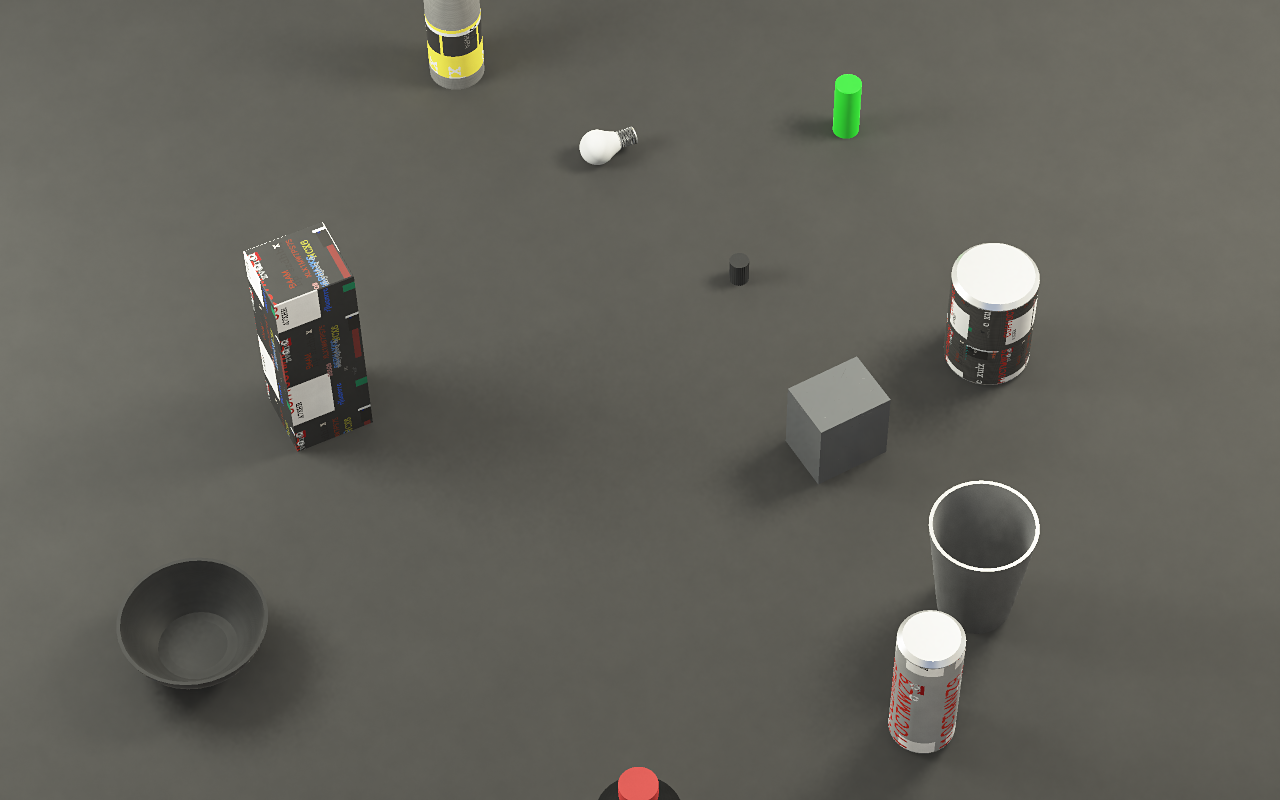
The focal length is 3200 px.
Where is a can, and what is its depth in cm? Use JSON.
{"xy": [926, 681], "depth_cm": 244.8}
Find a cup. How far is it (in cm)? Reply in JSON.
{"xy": [981, 551], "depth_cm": 261.8}
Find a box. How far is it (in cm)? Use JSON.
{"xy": [309, 335], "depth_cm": 261.2}
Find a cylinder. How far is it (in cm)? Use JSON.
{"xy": [847, 106], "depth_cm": 289.3}
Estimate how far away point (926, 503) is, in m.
2.68
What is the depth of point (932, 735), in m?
2.51
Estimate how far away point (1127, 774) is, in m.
2.52
